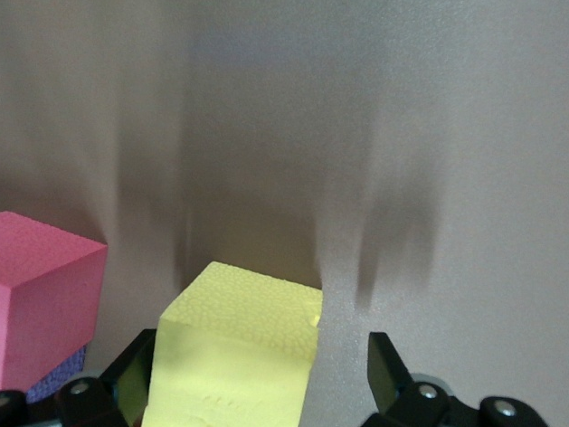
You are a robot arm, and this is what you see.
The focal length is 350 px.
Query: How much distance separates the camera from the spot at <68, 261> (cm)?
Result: It's roughly 16.1 cm from the lens.
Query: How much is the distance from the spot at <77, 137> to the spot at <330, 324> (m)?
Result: About 0.160 m.
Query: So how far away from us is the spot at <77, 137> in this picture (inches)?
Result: That's 7.0 in.
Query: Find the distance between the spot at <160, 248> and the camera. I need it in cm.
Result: Estimated at 18.3 cm.
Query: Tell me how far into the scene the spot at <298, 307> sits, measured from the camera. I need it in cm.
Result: Roughly 15.2 cm from the viewpoint.
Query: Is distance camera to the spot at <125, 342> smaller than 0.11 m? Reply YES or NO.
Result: NO
